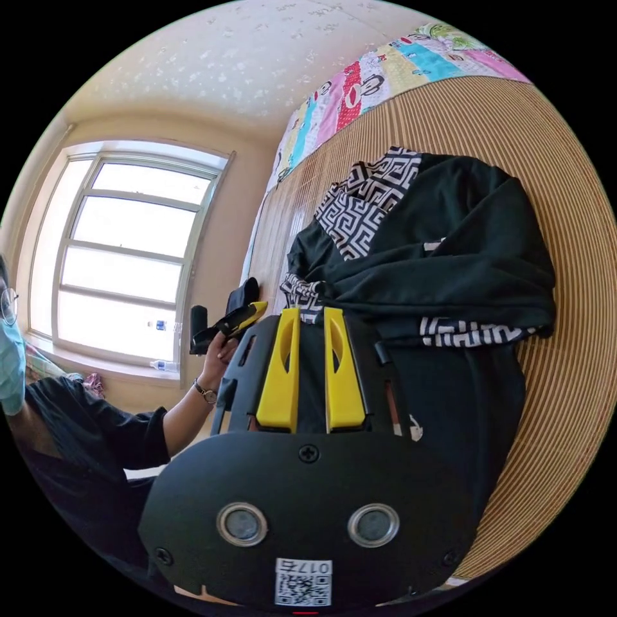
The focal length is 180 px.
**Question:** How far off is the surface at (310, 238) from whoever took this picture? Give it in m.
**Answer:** around 0.406 metres

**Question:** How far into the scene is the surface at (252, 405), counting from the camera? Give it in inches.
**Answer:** around 2.5 inches

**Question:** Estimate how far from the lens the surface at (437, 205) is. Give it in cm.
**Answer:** around 17.6 centimetres

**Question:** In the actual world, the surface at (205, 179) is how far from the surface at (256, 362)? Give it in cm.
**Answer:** around 176.8 centimetres

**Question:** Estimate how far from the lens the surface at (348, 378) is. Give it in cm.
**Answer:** around 7.4 centimetres

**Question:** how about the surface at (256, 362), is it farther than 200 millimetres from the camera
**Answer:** no

